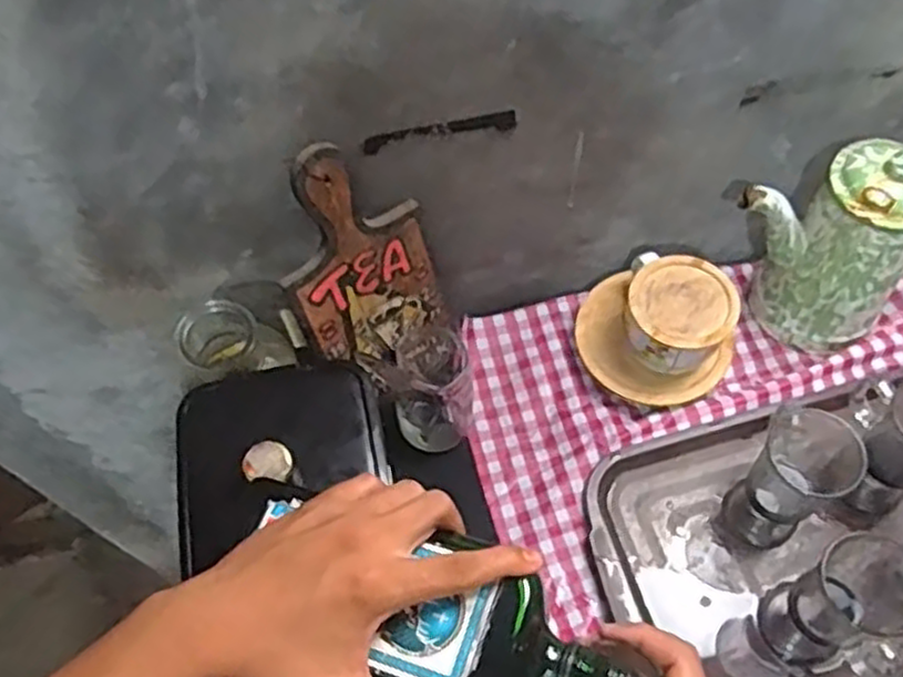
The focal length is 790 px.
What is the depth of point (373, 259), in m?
0.70
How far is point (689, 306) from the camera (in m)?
0.74
